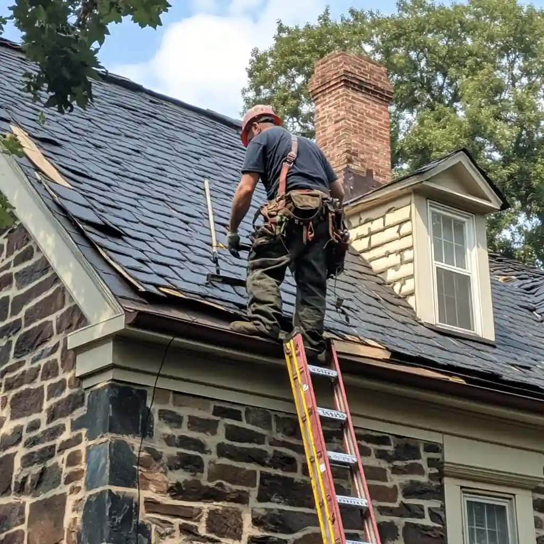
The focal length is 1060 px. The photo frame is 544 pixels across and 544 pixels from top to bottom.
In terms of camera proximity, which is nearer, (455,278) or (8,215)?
(8,215)

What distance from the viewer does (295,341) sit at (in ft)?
23.1

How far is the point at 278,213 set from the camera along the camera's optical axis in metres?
7.22

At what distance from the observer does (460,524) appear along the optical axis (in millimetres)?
8523

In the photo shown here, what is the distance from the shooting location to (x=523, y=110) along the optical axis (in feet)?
82.1

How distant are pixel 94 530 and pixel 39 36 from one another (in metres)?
3.16

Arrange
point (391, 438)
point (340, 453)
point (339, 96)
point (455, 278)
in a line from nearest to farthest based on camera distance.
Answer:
1. point (340, 453)
2. point (391, 438)
3. point (455, 278)
4. point (339, 96)

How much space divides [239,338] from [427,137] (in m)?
17.4

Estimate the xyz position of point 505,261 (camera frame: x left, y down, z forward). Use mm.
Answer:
(-3557, -158, 16172)

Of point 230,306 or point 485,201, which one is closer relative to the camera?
point 230,306

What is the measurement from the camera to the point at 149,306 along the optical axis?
697cm

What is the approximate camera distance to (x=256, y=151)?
7.47 meters

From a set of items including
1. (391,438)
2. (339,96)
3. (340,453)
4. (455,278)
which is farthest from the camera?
(339,96)

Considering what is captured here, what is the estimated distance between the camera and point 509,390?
8797mm

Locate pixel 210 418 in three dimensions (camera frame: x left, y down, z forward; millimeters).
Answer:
(420, 1003, 7273)

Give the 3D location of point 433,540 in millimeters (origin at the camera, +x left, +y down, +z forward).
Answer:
(-1258, 2091, 8281)

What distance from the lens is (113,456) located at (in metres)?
6.71

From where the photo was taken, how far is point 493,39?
2644 cm

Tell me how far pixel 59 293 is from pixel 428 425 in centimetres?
312

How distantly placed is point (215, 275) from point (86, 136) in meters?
3.07

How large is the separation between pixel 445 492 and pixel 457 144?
52.9 ft

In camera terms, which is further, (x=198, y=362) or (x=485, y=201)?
(x=485, y=201)

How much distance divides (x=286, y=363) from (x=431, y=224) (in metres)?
3.85
